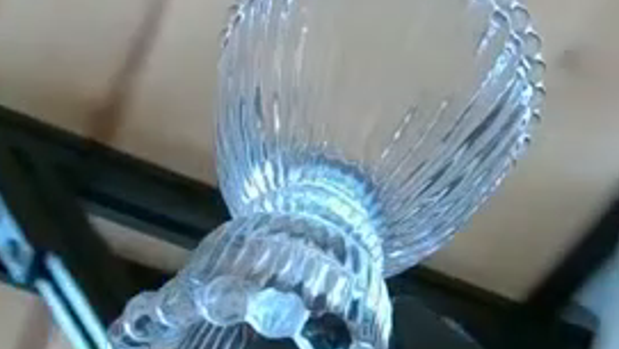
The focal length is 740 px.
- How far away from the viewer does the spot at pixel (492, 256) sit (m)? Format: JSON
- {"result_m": 0.321}
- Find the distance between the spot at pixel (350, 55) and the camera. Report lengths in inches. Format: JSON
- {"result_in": 5.3}
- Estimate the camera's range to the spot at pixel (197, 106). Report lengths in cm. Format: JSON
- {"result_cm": 28.4}
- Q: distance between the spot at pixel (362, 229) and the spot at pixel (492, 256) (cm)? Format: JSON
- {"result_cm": 22.1}
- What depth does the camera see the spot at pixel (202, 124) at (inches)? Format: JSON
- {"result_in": 11.4}
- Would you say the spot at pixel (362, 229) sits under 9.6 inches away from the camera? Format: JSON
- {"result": true}
